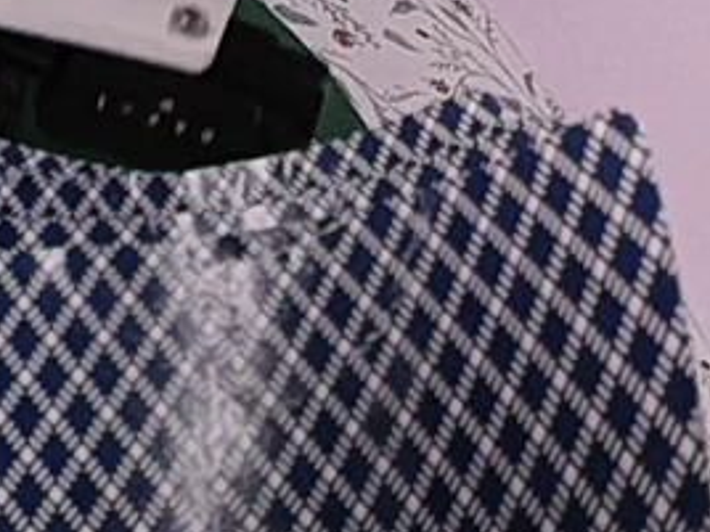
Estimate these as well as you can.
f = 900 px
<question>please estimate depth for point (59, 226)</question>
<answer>6.7cm</answer>
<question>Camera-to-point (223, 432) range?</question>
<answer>6.1cm</answer>
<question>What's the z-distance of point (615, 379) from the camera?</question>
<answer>6.0cm</answer>
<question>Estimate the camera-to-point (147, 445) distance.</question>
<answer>6.0cm</answer>
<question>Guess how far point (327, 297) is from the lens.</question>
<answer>6.4cm</answer>
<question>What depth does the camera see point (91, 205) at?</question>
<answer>6.8cm</answer>
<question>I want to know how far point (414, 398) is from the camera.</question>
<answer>6.1cm</answer>
